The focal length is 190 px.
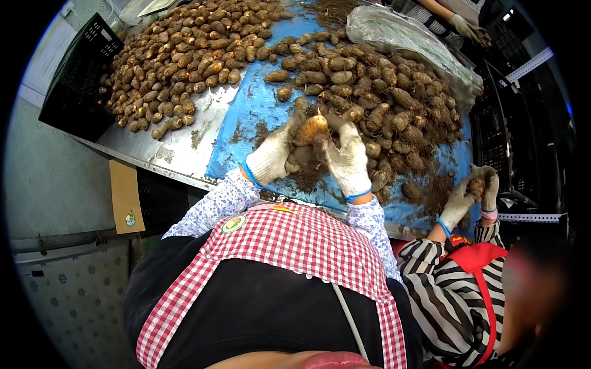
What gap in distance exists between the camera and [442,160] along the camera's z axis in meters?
0.527

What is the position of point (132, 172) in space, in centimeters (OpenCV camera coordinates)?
(-79.2, -5.1, 69.1)

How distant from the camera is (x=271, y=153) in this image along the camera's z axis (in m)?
0.321

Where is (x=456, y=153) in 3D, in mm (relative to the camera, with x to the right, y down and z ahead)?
(644, -114, 530)

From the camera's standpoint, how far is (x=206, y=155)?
0.515 metres

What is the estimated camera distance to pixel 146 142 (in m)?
0.511

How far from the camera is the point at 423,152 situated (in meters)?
0.483

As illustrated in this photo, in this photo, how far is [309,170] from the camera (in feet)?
1.645

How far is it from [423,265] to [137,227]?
1.118 metres

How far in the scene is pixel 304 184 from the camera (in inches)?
19.72

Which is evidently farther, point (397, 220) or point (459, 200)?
point (397, 220)

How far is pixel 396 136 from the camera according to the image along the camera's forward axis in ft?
1.378

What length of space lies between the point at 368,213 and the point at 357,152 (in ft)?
0.362

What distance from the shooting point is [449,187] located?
0.507 m

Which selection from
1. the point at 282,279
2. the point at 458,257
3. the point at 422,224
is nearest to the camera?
the point at 282,279

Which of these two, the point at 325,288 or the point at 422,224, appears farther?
the point at 422,224

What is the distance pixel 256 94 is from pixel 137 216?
0.793 metres

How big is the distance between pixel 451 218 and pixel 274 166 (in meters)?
0.424

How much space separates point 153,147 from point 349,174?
2.010 ft

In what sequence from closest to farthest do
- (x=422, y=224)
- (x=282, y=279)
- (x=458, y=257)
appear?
(x=282, y=279) → (x=458, y=257) → (x=422, y=224)

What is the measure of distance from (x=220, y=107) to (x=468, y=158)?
99.1 cm

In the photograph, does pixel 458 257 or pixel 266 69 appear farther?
pixel 266 69

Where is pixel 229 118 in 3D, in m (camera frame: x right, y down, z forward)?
(-0.190, -0.192, 0.521)
